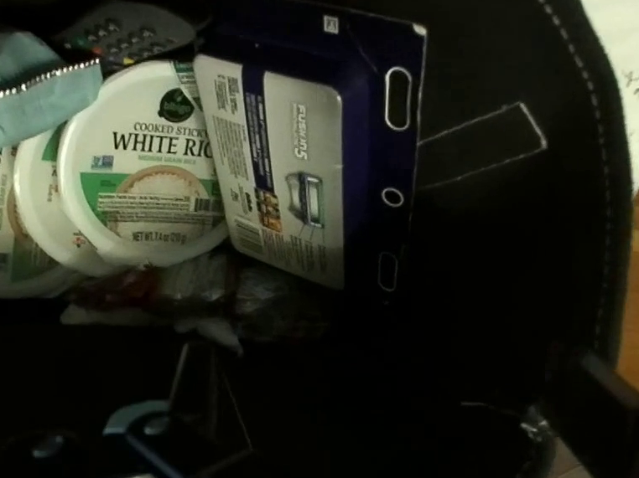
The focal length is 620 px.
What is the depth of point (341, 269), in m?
0.37
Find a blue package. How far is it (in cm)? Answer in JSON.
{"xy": [309, 68], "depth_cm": 28.6}
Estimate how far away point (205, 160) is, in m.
0.42
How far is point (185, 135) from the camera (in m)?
0.40
